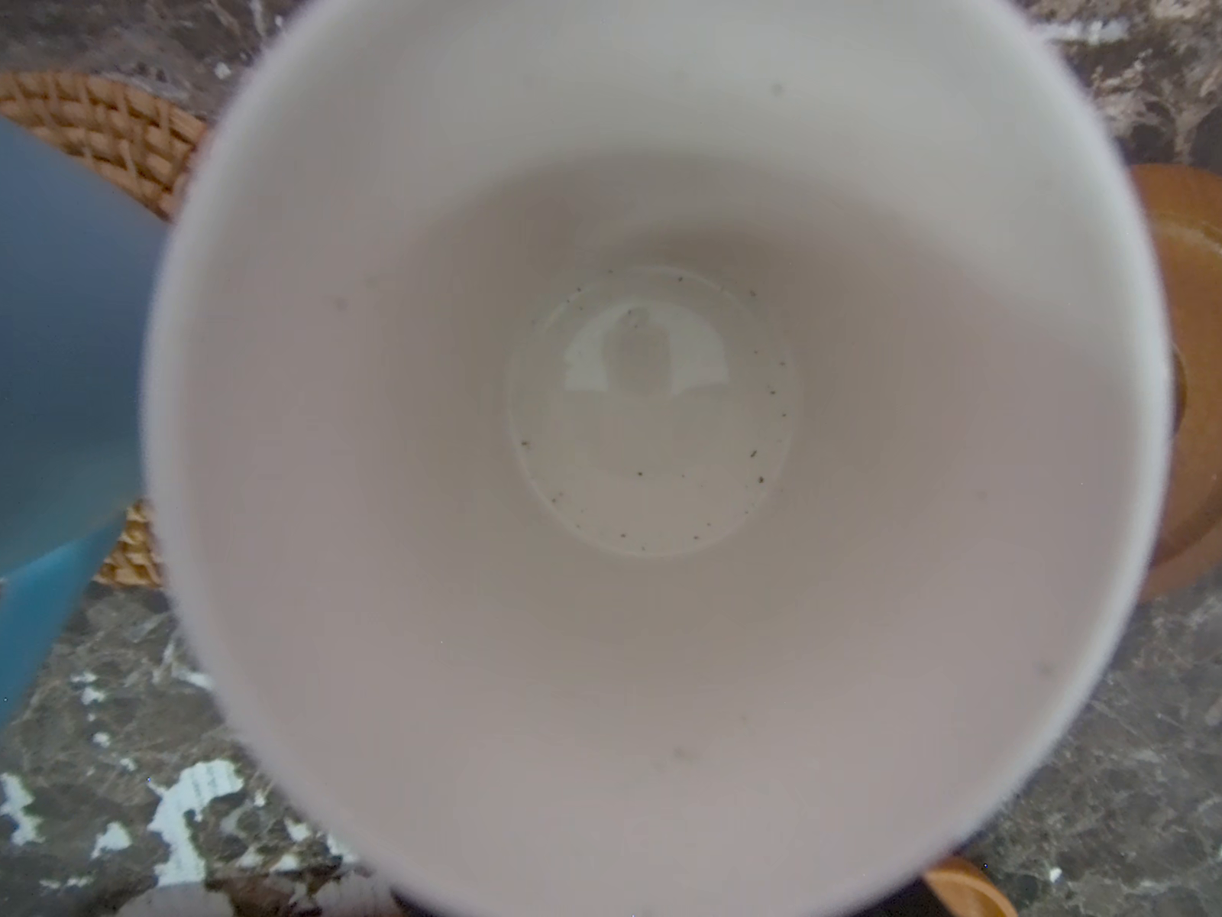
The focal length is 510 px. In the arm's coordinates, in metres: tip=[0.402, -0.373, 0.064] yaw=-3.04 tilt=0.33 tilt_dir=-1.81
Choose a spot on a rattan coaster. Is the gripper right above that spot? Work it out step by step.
Rattan coaster: at (98, 119)
Where the gripper would land: (652, 619)
Error right in the picture: about -0.117 m
Error up in the picture: about 0.116 m
Picture right, in the arm's axes = (cos(yaw), sin(yaw)) = (cos(-3.04), sin(-3.04)) = (-0.995, -0.101)
Picture up, in the arm's axes = (-sin(yaw), cos(yaw)) = (0.101, -0.995)
Move = error right * picture right + error up * picture up = -0.117 * (-0.995, -0.101) + 0.116 * (0.101, -0.995) = (0.128, -0.104) m
Target = tip + move = (0.402, -0.373) + (0.128, -0.104) = (0.530, -0.477) m
Length of the move = sqrt(0.128^2 + (-0.104)^2) = 0.165 m
Lined up (within 0.02 m)? 0.165 >= 0.02, so no
